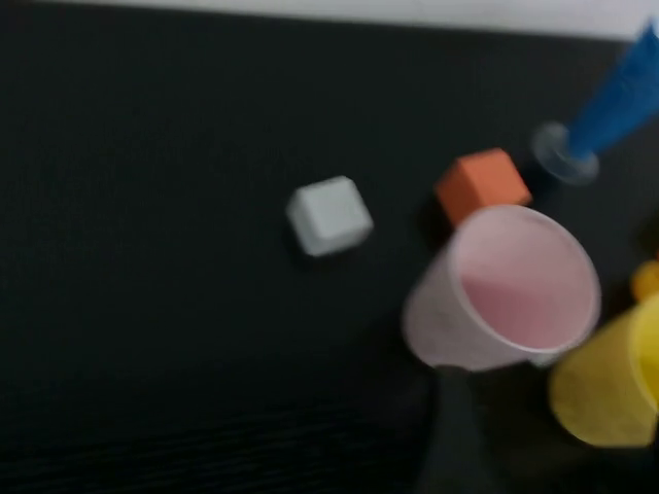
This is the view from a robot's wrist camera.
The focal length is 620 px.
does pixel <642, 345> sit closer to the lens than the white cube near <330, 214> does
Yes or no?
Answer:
Yes
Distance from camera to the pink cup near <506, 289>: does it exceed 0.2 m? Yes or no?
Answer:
Yes
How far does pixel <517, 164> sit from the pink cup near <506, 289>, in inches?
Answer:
Just about 6.1 in.
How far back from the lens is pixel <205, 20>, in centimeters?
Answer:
It's roughly 46.2 cm from the lens.
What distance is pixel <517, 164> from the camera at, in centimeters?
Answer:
Approximately 47.0 cm.
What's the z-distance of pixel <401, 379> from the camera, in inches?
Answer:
Roughly 14.1 in.
